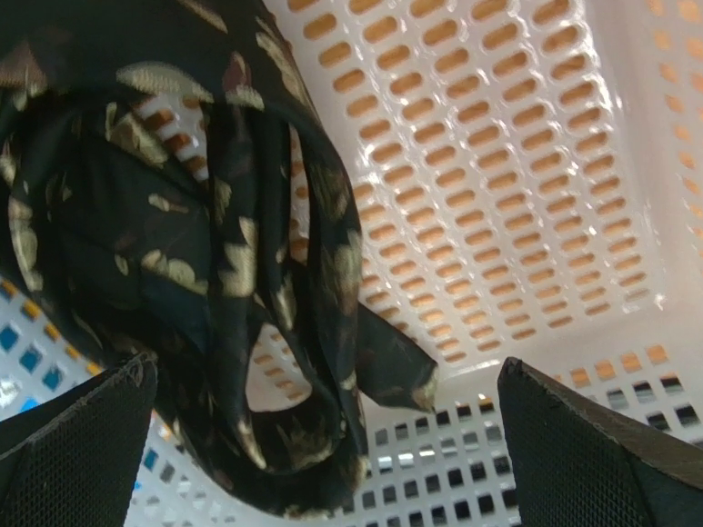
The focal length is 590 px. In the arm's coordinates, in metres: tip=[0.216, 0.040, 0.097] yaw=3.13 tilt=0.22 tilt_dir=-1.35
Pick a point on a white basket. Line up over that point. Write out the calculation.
White basket: pixel (613, 126)
Spot straight below the gripper: (333, 283)
Error right in the picture ≈ 0.092 m
Error up in the picture ≈ 0.029 m
Picture right, in the arm's axes = (cos(yaw), sin(yaw)) = (cos(3.13), sin(3.13)) = (-1.000, 0.012)
Picture up, in the arm's axes = (-sin(yaw), cos(yaw)) = (-0.012, -1.000)
Move = error right × picture right + error up × picture up = 0.092 × (-1.000, 0.012) + 0.029 × (-0.012, -1.000) = (-0.092, -0.028) m
New position = tip + move = (0.216, 0.040) + (-0.092, -0.028) = (0.124, 0.012) m
Distance to move = √((-0.092)² + (-0.028)²) = 0.096 m
Lined up to begin with (within 0.02 m)? 0.096 ≥ 0.02, so no
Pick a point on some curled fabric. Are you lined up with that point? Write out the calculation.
Curled fabric: pixel (11, 55)
Spot straight below the gripper: (333, 283)
Error right in the picture ≈ -0.072 m
Error up in the picture ≈ 0.068 m
Picture right, in the arm's axes = (cos(yaw), sin(yaw)) = (cos(3.13), sin(3.13)) = (-1.000, 0.012)
Picture up, in the arm's axes = (-sin(yaw), cos(yaw)) = (-0.012, -1.000)
Move = error right × picture right + error up × picture up = -0.072 × (-1.000, 0.012) + 0.068 × (-0.012, -1.000) = (0.071, -0.069) m
New position = tip + move = (0.216, 0.040) + (0.071, -0.069) = (0.287, -0.029) m
Distance to move = √(0.071² + (-0.069)²) = 0.099 m
Lined up (within 0.02 m)? 0.099 ≥ 0.02, so no
